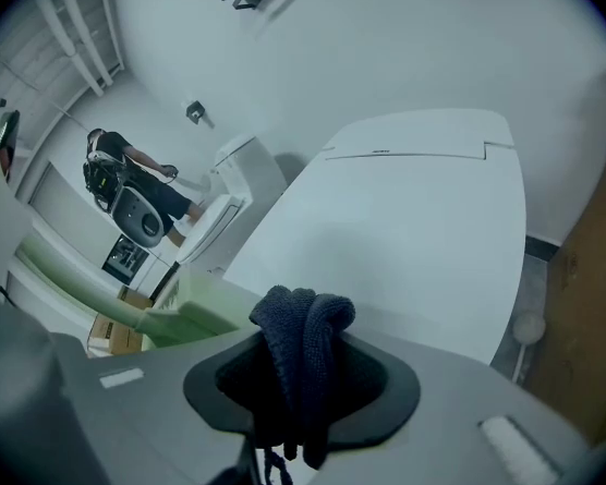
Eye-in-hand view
<question>Depth of the point at (441, 198) from the viewer in centimeters? Answer in a sentence.</question>
<answer>The range from the camera to the point at (441, 198) is 14.8 cm.</answer>
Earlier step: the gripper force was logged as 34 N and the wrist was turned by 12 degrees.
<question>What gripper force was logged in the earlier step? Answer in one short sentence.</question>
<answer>The logged gripper force was 34 N.</answer>
<question>is the point at (297, 375) nearer to camera compared to the point at (410, 129)
Reply YES or NO.</question>
<answer>YES</answer>
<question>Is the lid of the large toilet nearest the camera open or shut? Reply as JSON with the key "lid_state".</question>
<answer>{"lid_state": "shut"}</answer>
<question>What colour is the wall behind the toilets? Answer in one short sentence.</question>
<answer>The wall is white.</answer>
<question>Find the depth of the dark cloth near (301, 340). Measure in centimeters. Answer in a sentence.</question>
<answer>The camera is separated from the dark cloth near (301, 340) by 7.8 cm.</answer>
<question>How far away from the viewer does the point at (373, 109) sit in centimeters? Answer in a sentence.</question>
<answer>The range from the camera to the point at (373, 109) is 42.2 cm.</answer>
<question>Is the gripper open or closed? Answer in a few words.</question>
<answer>Closed on a cloth.</answer>
